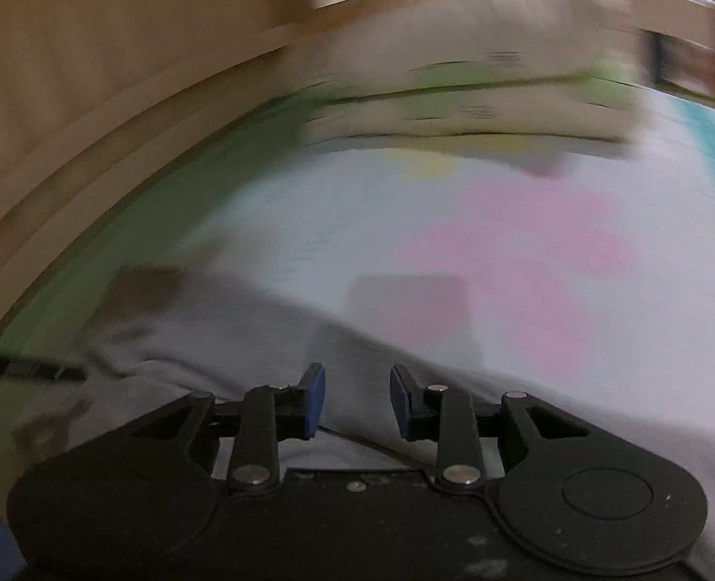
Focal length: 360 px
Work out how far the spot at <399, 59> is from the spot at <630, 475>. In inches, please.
23.3 inches
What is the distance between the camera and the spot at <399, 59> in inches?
18.9 inches
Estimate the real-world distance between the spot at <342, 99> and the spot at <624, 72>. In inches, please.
19.7 inches
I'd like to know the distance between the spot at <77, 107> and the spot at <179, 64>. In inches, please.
10.6 inches
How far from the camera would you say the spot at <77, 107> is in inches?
20.9 inches
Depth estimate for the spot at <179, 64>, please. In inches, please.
25.8 inches
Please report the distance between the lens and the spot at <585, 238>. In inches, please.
11.4 inches
